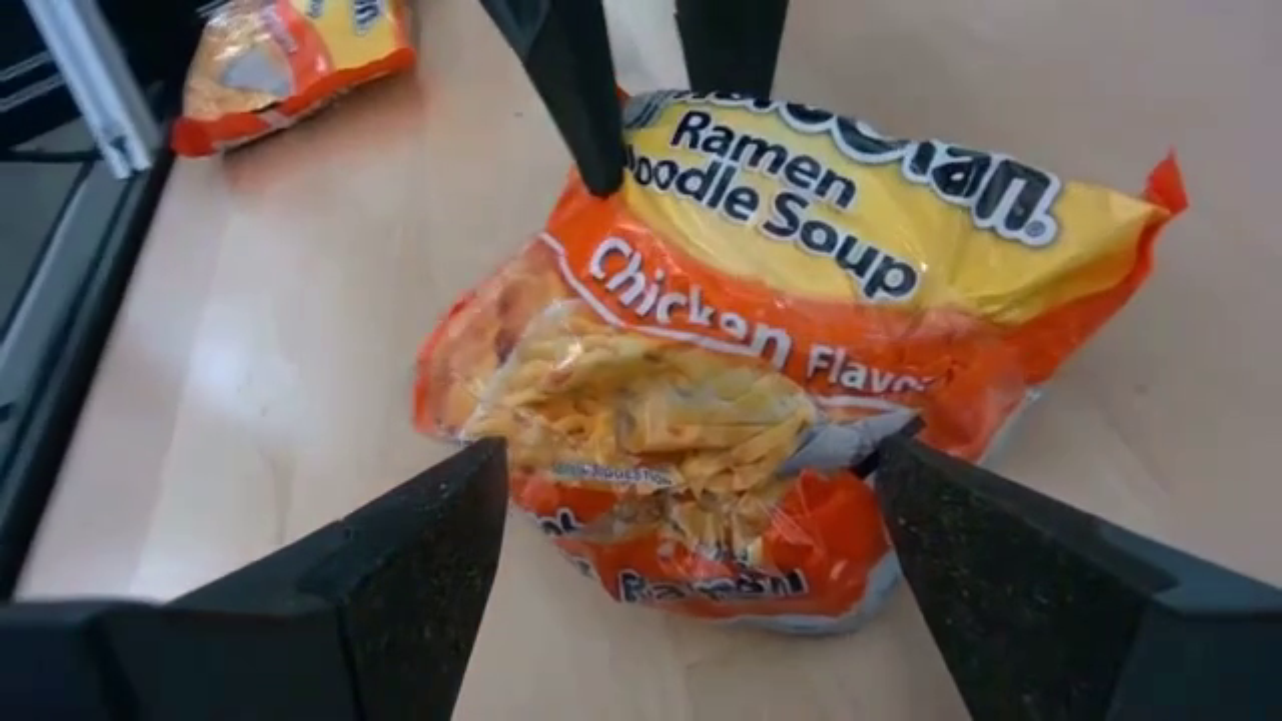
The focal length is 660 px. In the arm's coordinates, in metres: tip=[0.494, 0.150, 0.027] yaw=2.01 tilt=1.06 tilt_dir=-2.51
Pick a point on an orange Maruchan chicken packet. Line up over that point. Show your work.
Orange Maruchan chicken packet: at (830, 277)
Going straight down, the gripper lands at: (705, 471)
Error right in the image ≈ 0.026 m
Error up in the image ≈ 0.024 m
Image right, in the arm's axes = (cos(yaw), sin(yaw)) = (cos(2.01), sin(2.01)) = (-0.425, 0.905)
Image up, in the arm's axes = (-sin(yaw), cos(yaw)) = (-0.905, -0.425)
Move = error right × image right + error up × image up = 0.026 × (-0.425, 0.905) + 0.024 × (-0.905, -0.425) = (-0.033, 0.013) m
Target = tip + move = (0.494, 0.150) + (-0.033, 0.013) = (0.461, 0.163) m
Length of the move = √((-0.033)² + 0.013²) = 0.035 m
Already lined up (within 0.02 m)? 0.035 ≥ 0.02, so no
